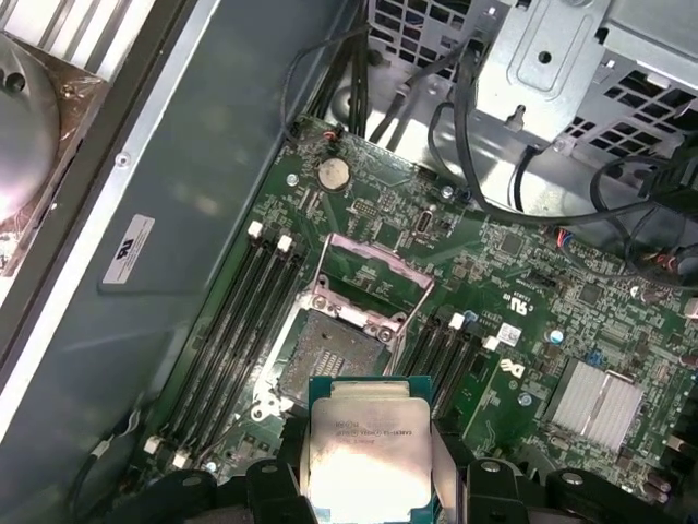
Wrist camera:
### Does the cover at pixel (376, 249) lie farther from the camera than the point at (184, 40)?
Yes

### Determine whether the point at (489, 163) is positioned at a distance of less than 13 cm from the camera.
No

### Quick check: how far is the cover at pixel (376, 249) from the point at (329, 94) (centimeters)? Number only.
11.5

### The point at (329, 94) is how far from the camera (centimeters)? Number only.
30.1

